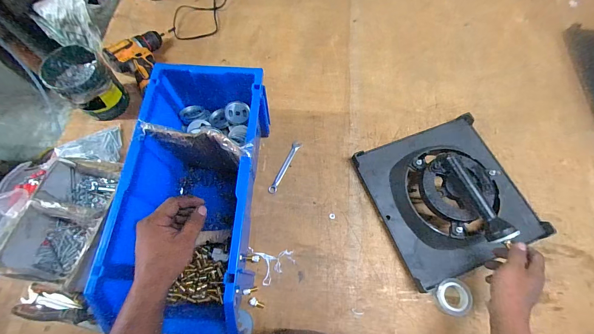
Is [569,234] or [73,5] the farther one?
[73,5]

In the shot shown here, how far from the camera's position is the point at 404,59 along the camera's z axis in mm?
746

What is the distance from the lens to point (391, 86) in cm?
71.3

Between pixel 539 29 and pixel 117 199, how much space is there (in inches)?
43.54

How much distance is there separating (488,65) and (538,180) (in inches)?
12.59

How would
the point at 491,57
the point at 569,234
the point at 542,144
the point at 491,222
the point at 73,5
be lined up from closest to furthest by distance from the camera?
the point at 491,222, the point at 569,234, the point at 542,144, the point at 491,57, the point at 73,5

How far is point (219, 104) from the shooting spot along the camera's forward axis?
23.88 inches

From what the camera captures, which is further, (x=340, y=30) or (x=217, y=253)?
(x=340, y=30)

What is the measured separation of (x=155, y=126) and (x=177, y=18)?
486 mm

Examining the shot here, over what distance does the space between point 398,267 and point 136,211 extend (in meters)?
0.484

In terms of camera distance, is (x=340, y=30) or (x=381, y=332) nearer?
(x=381, y=332)

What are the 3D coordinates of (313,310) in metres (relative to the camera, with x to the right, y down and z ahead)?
(0.030, 0.266, 0.521)

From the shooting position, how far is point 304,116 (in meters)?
0.678

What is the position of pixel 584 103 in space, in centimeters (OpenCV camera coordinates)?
(72.0, -15.8, 70.0)

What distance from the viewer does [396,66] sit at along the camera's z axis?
28.99 inches

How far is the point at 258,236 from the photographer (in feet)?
1.869

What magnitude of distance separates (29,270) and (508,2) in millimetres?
1325

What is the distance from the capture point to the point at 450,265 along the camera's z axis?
1.723 feet

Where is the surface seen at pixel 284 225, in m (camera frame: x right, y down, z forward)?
(-0.026, 0.121, 0.583)

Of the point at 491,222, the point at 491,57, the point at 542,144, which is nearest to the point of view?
the point at 491,222

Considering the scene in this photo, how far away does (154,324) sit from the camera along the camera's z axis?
1.169 feet

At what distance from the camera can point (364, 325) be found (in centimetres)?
51.4

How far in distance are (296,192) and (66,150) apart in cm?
49.0
